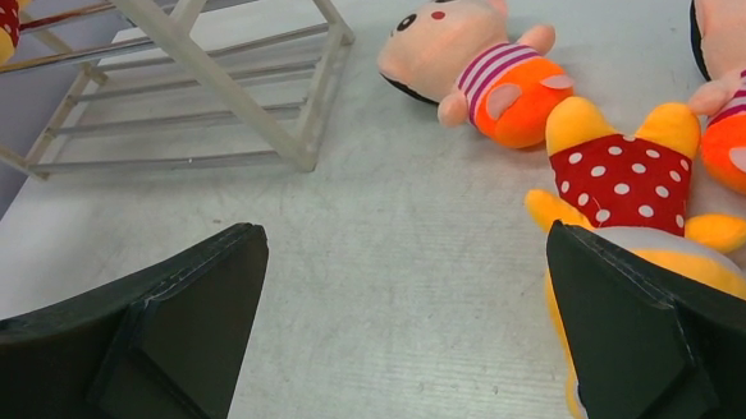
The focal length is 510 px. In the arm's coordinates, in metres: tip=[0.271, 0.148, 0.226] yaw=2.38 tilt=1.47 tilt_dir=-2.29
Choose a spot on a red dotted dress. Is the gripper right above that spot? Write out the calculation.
Red dotted dress: at (621, 179)
Going straight down, the gripper lands at: (542, 374)
Gap right in the picture ~ 0.074 m
Gap up in the picture ~ 0.097 m
Picture right, in the arm's axes = (cos(yaw), sin(yaw)) = (cos(2.38), sin(2.38)) = (-0.724, 0.690)
Picture up, in the arm's axes = (-sin(yaw), cos(yaw)) = (-0.690, -0.724)
Move = gap right * picture right + gap up * picture up = 0.074 * (-0.724, 0.690) + 0.097 * (-0.690, -0.724) = (-0.121, -0.019) m
Target = tip + move = (0.271, 0.148) + (-0.121, -0.019) = (0.150, 0.129) m
Distance to move = sqrt((-0.121)**2 + (-0.019)**2) = 0.122 m
Lined up (within 0.02 m)? 0.122 >= 0.02, so no
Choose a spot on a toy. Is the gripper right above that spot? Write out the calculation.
Toy: at (451, 56)
Going straight down, the gripper lands at: (542, 374)
Gap right in the picture ~ -0.025 m
Gap up in the picture ~ 0.230 m
Picture right, in the arm's axes = (cos(yaw), sin(yaw)) = (cos(2.38), sin(2.38)) = (-0.724, 0.690)
Picture up, in the arm's axes = (-sin(yaw), cos(yaw)) = (-0.690, -0.724)
Move = gap right * picture right + gap up * picture up = -0.025 * (-0.724, 0.690) + 0.230 * (-0.690, -0.724) = (-0.141, -0.184) m
Target = tip + move = (0.271, 0.148) + (-0.141, -0.184) = (0.130, -0.036) m
Distance to move = sqrt((-0.141)**2 + (-0.184)**2) = 0.232 m
Lined up (within 0.02 m)? 0.232 >= 0.02, so no
